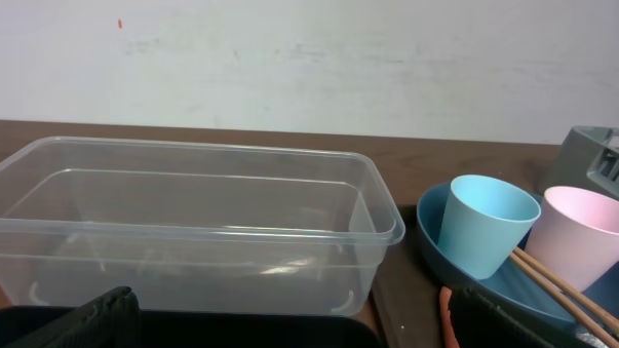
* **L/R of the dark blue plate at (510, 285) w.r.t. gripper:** right
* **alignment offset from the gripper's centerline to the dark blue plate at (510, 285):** 8 in to the right, 6 in down
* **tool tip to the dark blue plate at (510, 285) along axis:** 7 in
